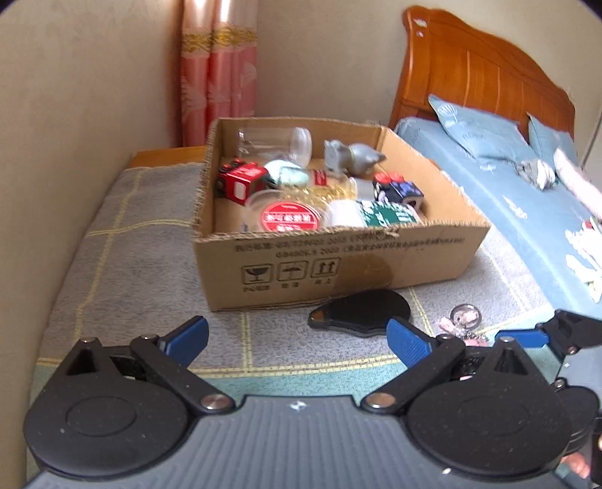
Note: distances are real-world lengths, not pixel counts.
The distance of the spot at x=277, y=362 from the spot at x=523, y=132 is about 197.5 centimeters.
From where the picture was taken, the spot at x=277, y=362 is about 19.1 centimeters away.
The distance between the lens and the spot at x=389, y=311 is 21.8 centimeters.
